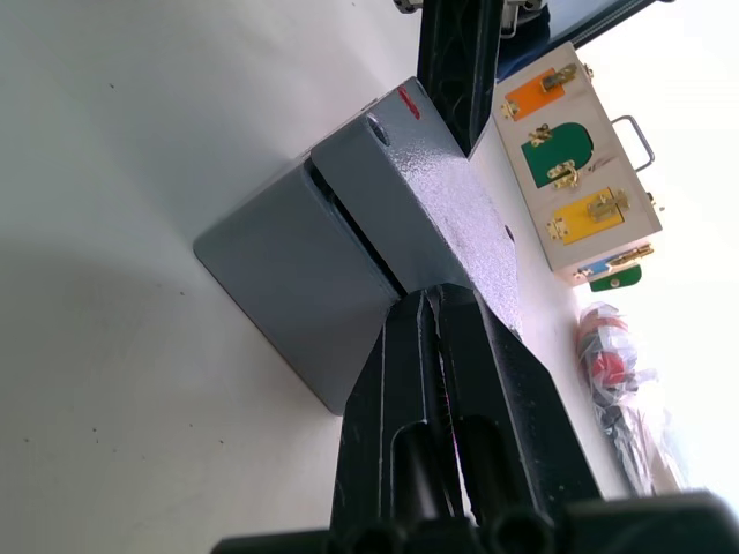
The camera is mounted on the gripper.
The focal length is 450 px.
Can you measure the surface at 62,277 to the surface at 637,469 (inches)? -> About 19.4 inches
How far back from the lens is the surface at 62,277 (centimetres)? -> About 8.2 centimetres
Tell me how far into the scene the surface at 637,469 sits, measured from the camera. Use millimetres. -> About 426 millimetres
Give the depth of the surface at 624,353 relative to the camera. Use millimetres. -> About 422 millimetres
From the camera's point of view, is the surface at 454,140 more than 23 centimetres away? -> No
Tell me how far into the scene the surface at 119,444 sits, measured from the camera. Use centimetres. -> About 8.0 centimetres
